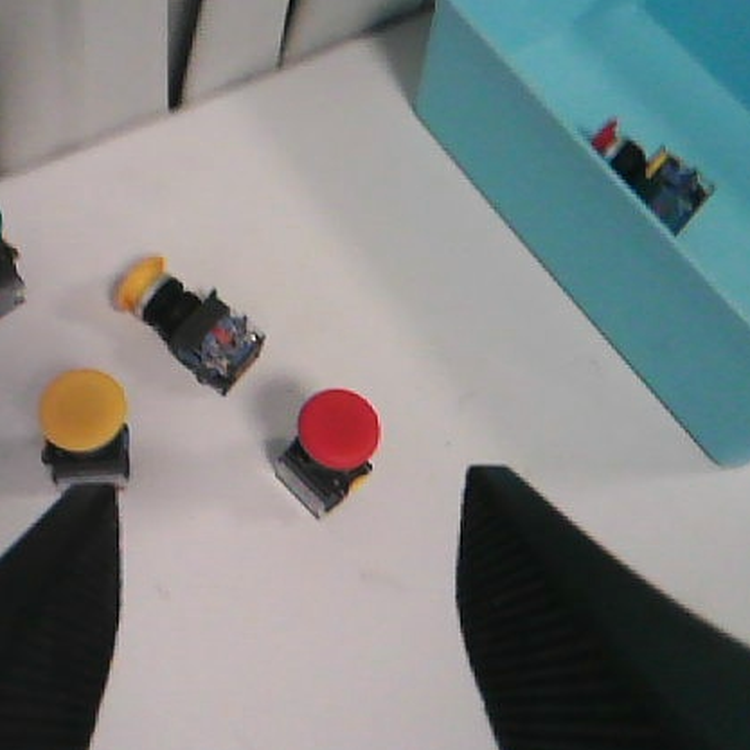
- Pushing the red button at (337, 419) away from the yellow button at (85, 401): right or left, camera view?
- Right
- Which one, the red button at (337, 419) or the yellow button at (85, 401), is not the rightmost of the two?
- The yellow button
